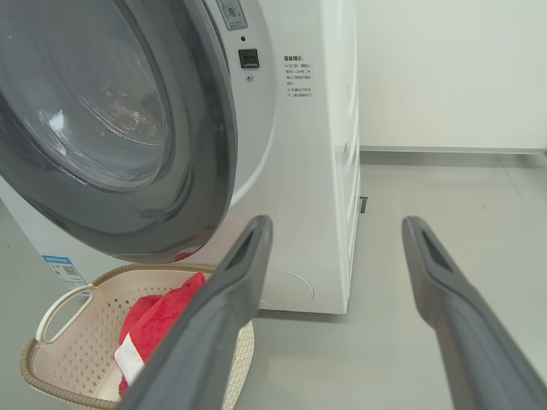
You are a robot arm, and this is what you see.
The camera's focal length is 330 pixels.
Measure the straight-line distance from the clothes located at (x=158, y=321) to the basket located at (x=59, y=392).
About 0.131 m.
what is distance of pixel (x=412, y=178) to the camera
About 0.987 m.
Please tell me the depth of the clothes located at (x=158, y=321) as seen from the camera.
About 0.483 m.
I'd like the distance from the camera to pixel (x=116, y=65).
About 0.477 m.
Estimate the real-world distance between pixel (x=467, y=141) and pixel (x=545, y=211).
About 0.301 m.
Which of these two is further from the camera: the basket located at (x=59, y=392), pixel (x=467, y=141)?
Pixel (x=467, y=141).
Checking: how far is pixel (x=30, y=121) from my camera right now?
About 0.529 m.
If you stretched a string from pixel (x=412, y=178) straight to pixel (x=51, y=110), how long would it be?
About 0.879 m.
